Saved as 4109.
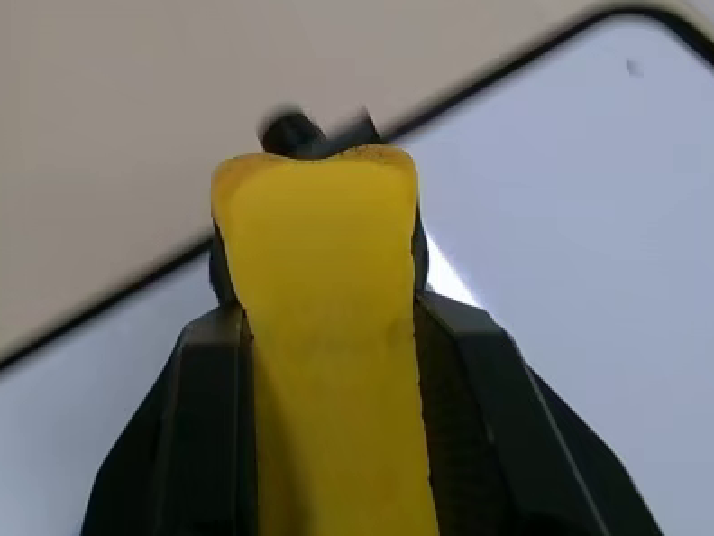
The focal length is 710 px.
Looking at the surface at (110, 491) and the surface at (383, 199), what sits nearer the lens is the surface at (110, 491).
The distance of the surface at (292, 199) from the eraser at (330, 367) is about 2.3 cm.
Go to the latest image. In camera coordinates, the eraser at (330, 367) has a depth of 9.3 cm.
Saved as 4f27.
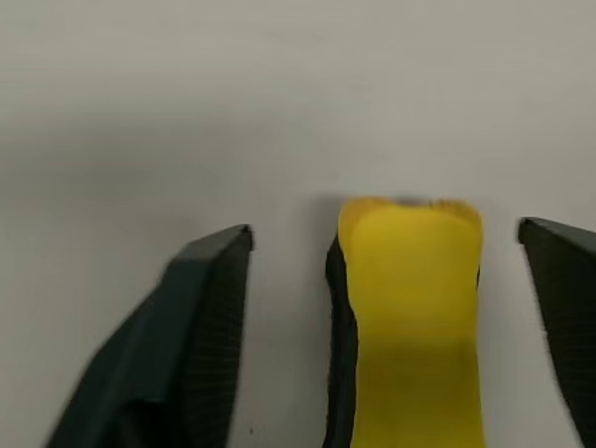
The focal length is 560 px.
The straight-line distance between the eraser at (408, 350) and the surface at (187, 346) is 6.6 cm.
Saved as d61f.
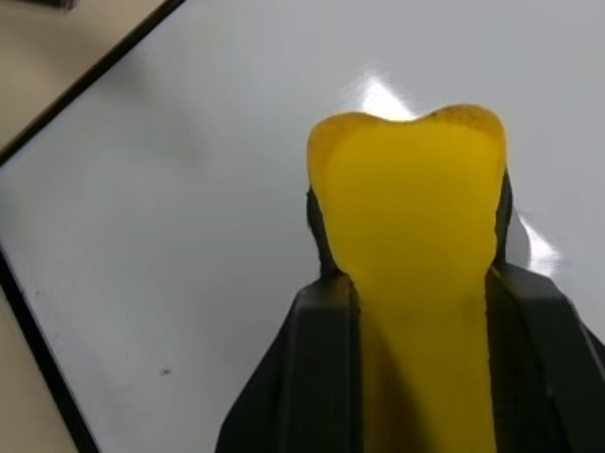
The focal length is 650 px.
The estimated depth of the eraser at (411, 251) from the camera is 9.5 cm.
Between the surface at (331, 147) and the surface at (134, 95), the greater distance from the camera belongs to the surface at (134, 95).
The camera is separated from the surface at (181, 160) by 15.9 cm.
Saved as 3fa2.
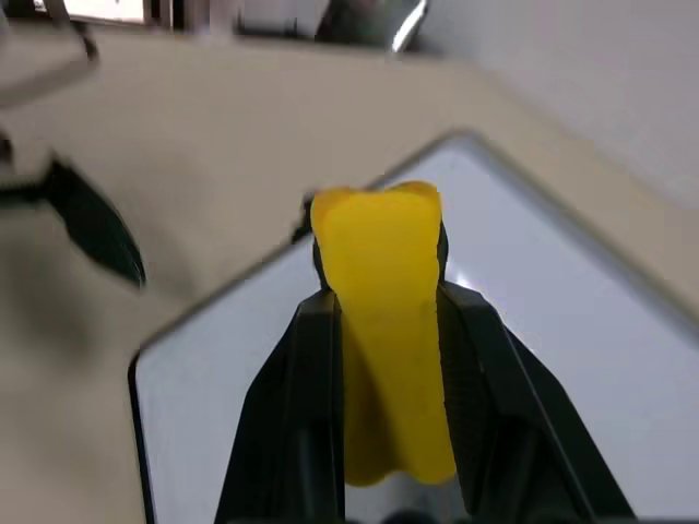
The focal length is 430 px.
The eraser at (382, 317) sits 9.3 cm from the camera.
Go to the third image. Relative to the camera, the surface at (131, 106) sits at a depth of 16.9 cm.
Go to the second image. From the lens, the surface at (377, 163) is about 15.6 cm away.
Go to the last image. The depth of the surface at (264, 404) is 6.7 cm.
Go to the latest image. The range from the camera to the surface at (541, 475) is 6.0 cm.
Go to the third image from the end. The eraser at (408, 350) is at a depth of 12.1 cm.
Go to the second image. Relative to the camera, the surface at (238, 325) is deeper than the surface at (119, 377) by 2.8 cm.
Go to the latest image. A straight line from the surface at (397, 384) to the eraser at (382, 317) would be 1.5 cm long.
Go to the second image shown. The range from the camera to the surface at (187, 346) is 6.8 cm.
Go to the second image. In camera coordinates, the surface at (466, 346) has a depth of 12.3 cm.
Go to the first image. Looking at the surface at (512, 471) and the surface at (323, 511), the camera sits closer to the surface at (512, 471).
